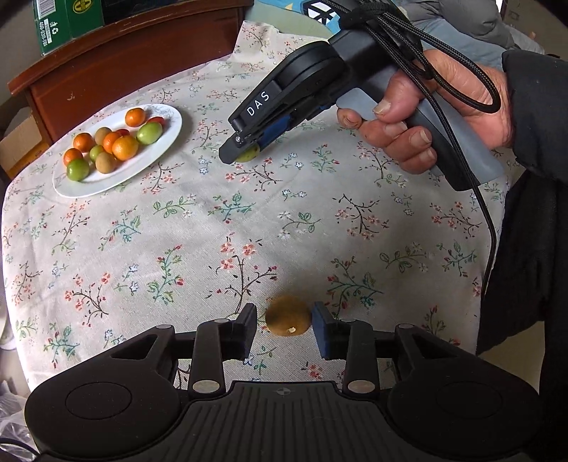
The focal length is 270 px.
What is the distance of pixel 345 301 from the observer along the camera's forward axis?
19.2cm

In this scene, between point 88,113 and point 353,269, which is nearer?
point 353,269

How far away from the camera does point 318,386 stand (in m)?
0.061

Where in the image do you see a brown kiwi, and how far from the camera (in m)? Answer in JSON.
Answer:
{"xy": [287, 316], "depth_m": 0.143}

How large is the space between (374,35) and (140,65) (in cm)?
45.1

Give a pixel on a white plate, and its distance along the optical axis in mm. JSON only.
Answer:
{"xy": [88, 185], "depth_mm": 252}

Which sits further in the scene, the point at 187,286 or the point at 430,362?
the point at 187,286

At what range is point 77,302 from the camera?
0.593 ft

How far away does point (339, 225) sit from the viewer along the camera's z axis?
0.234 m

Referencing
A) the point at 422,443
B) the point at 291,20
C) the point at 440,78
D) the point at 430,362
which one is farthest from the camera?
the point at 291,20

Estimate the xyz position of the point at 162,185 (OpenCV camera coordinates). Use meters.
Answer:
(-0.133, -0.065, 0.262)

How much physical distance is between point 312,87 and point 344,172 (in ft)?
0.454

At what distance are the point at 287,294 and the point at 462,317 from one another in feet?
0.488

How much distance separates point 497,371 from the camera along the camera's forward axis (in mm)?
54

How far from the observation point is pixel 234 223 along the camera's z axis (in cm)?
23.1

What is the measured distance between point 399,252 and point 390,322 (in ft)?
0.218

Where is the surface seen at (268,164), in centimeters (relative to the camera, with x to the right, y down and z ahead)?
(-1.9, -8.9, 28.1)

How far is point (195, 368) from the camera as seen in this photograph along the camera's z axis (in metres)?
0.069

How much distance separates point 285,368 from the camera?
0.164 metres
